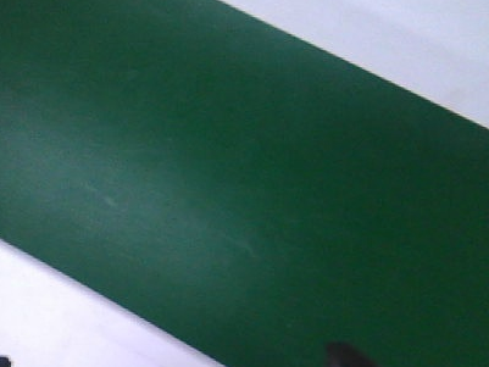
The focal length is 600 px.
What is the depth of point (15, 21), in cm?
28.5
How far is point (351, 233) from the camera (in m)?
0.264
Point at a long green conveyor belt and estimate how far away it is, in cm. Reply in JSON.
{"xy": [255, 193], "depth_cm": 26.7}
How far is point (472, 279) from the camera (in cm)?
26.0
